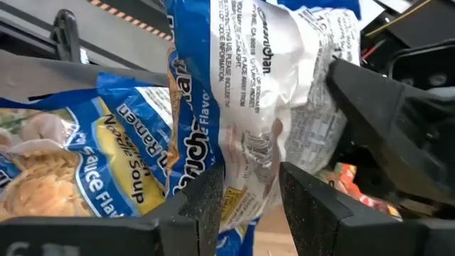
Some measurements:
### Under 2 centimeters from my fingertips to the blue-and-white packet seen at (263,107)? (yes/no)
No.

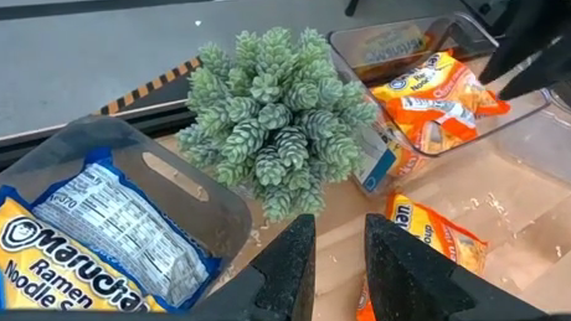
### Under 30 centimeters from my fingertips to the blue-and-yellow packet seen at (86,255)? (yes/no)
Yes.

